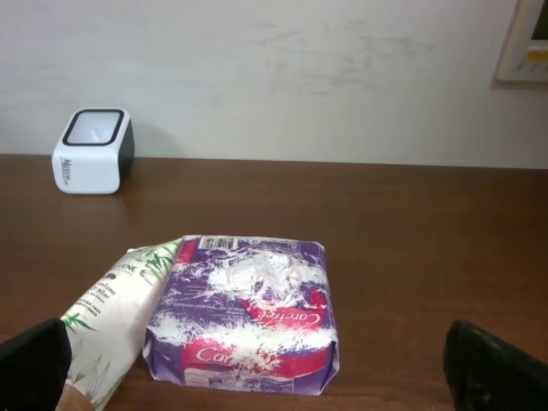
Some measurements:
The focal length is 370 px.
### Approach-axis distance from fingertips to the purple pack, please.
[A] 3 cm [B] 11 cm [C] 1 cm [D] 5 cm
[B] 11 cm

